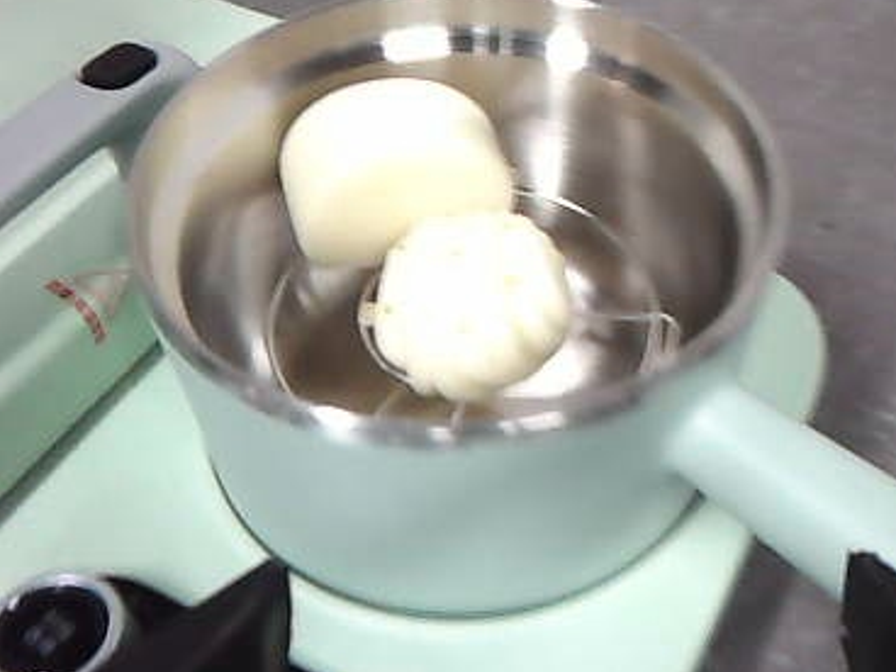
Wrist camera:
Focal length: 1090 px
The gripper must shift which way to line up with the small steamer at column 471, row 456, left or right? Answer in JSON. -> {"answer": "left"}
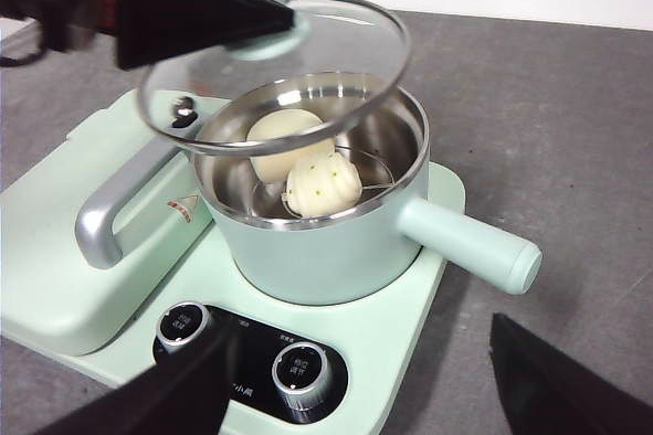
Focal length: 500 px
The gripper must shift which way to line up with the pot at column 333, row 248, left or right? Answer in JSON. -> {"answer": "left"}
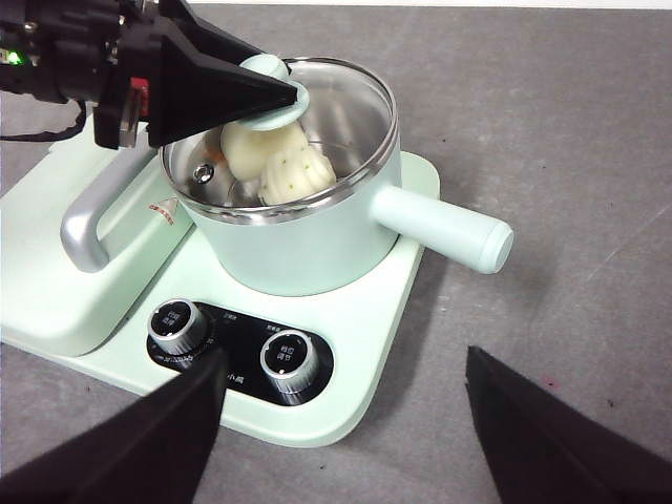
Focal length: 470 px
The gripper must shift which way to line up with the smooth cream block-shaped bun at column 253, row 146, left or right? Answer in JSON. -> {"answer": "left"}
